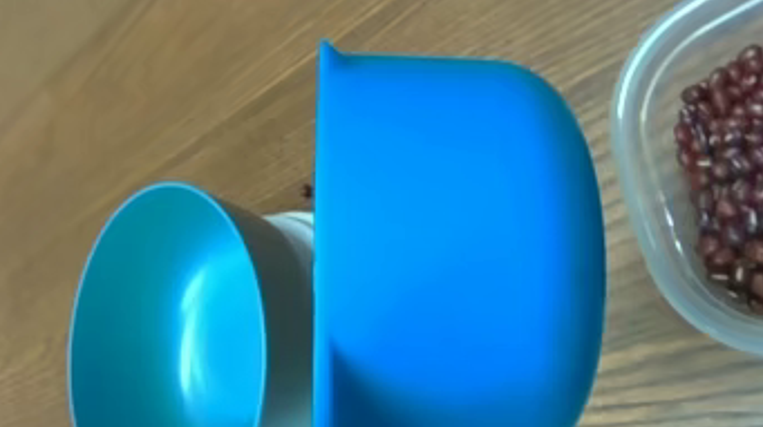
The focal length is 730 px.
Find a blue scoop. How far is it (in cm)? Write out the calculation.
Pixel: (457, 269)
Endpoints: (316, 259), (605, 265)
Size in the image = √((605 - 316)² + (265 - 259)²) = 289 px
Real size ≈ 4.1 cm
Distance from the camera = focal length · real size / size in the image = 730 · 4.1 / 289 = 10.4 cm
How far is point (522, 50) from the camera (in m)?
0.34
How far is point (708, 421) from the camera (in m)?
0.27
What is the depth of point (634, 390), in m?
0.29
